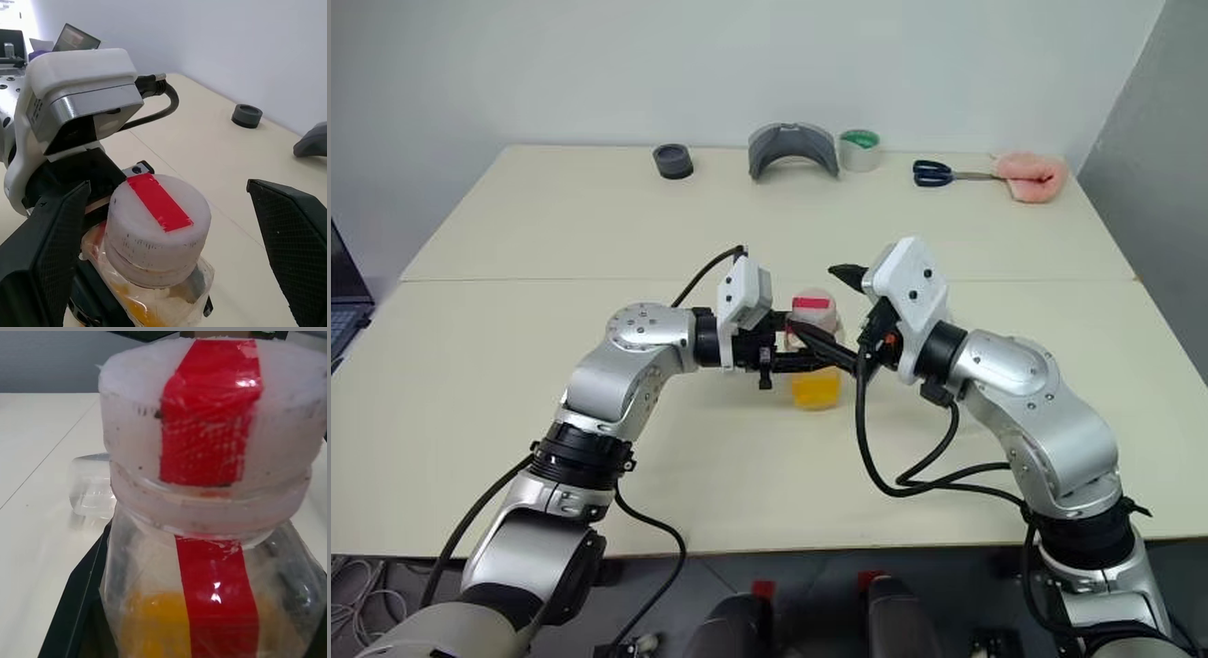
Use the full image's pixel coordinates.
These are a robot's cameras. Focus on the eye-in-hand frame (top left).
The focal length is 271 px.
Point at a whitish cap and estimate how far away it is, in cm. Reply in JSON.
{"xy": [159, 217], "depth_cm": 9.8}
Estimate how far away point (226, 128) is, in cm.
58.3
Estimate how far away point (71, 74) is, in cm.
9.6
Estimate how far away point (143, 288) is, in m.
0.11
